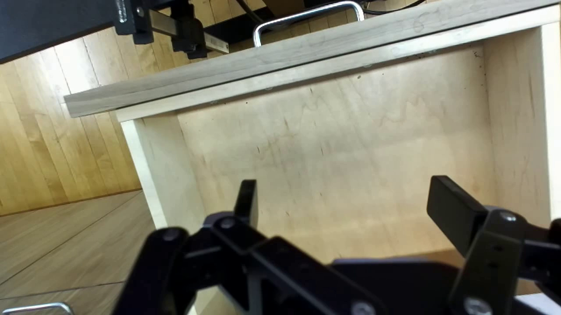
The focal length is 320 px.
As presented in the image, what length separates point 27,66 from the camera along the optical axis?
3.716 ft

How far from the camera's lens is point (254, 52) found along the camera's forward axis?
0.796 ft

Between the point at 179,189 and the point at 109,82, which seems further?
the point at 109,82

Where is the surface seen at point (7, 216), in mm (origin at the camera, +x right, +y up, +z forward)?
(-1024, -220, 1196)

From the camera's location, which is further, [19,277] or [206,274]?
[19,277]

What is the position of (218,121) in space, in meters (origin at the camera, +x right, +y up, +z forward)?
(-0.075, 0.042, 0.374)

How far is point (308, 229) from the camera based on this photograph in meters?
0.394

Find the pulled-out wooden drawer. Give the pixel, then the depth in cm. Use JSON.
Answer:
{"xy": [324, 144], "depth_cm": 36.6}

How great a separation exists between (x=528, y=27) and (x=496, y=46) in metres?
0.064

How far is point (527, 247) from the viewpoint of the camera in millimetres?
105

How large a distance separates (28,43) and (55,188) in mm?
1197

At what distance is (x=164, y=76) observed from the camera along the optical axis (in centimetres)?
25.6

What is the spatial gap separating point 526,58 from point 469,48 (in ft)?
0.234

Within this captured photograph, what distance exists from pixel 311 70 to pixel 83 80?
1.151 metres

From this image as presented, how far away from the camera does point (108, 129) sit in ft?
3.815

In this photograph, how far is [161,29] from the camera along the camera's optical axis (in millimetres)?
276

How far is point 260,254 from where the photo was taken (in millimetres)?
91

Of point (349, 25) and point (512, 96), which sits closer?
point (349, 25)
